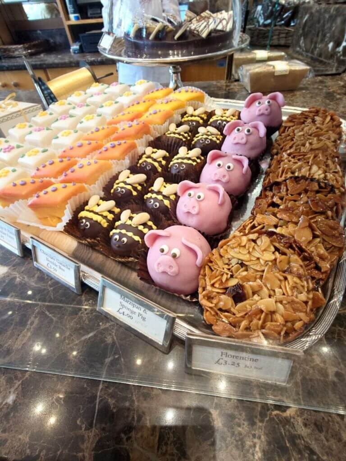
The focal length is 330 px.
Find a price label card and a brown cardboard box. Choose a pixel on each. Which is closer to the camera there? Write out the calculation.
Price label card: at (239, 359), depth ≈ 29.4 cm
Brown cardboard box: at (273, 75), depth ≈ 73.4 cm
Depths: 29.4 < 73.4
Answer: price label card
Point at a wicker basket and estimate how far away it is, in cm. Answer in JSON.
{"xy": [276, 36], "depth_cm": 109.7}
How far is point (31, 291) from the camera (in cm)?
39.9
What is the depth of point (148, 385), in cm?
32.2
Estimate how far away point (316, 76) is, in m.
0.837
